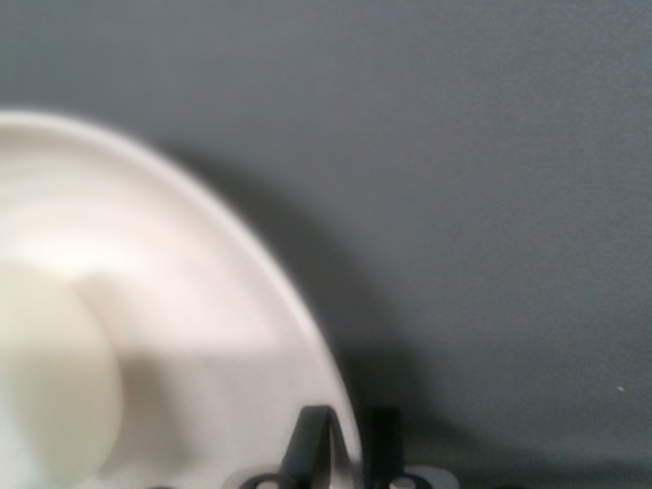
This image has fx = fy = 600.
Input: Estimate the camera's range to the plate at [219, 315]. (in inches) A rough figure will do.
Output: 7 in
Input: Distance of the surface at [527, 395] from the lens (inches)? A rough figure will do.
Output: 6 in
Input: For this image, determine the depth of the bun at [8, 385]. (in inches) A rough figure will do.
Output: 6 in
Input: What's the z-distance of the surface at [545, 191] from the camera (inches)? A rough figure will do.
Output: 6 in
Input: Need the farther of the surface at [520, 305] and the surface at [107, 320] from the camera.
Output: the surface at [107, 320]
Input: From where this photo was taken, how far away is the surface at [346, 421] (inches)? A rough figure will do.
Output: 6 in
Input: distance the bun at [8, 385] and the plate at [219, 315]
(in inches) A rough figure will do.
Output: 2 in
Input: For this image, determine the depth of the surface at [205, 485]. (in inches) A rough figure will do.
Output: 7 in
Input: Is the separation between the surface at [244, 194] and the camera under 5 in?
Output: nope
